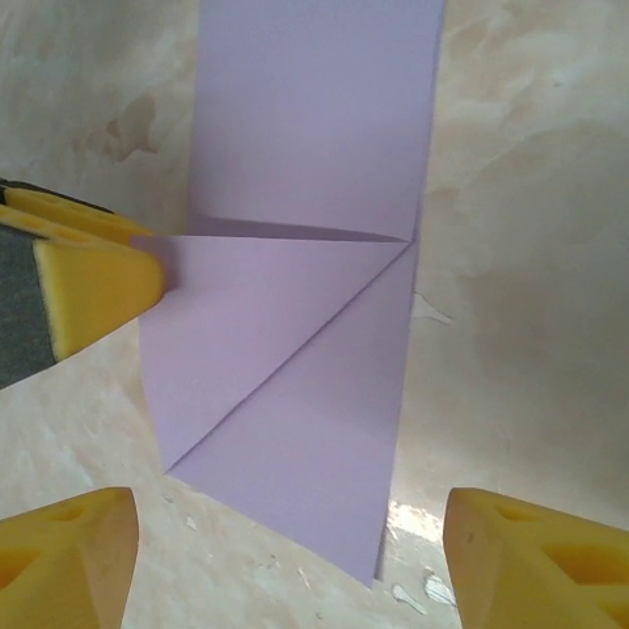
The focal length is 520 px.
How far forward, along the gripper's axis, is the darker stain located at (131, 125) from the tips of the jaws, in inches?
6.9 in
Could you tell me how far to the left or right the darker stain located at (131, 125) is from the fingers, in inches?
left: 2.7 in
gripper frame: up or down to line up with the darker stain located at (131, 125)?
up
